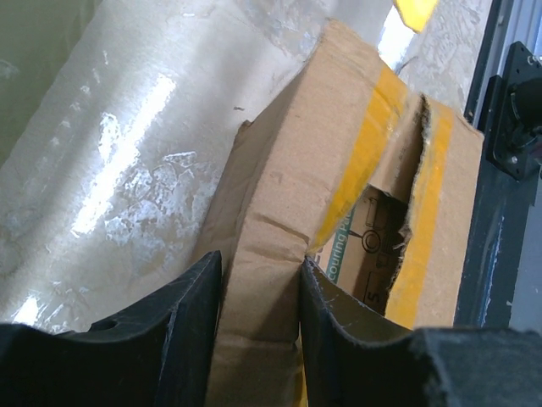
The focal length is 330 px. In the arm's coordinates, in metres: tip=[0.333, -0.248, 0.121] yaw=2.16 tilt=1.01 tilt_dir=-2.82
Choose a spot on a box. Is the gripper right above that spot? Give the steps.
Box: pixel (301, 164)
Spot straight below the gripper: (258, 260)
Gap right in the picture ≈ 0.011 m
Gap up in the picture ≈ 0.040 m
Picture right, in the arm's axes = (cos(yaw), sin(yaw)) = (cos(2.16), sin(2.16)) = (-0.556, 0.831)
Picture up, in the arm's axes = (-sin(yaw), cos(yaw)) = (-0.831, -0.556)
Move = gap right * picture right + gap up * picture up = 0.011 * (-0.556, 0.831) + 0.040 * (-0.831, -0.556) = (-0.039, -0.013) m
New position = tip + move = (0.333, -0.248) + (-0.039, -0.013) = (0.294, -0.261) m
Distance to move = sqrt((-0.039)^2 + (-0.013)^2) = 0.041 m
Lined up (within 0.02 m)? 0.041 >= 0.02, so no
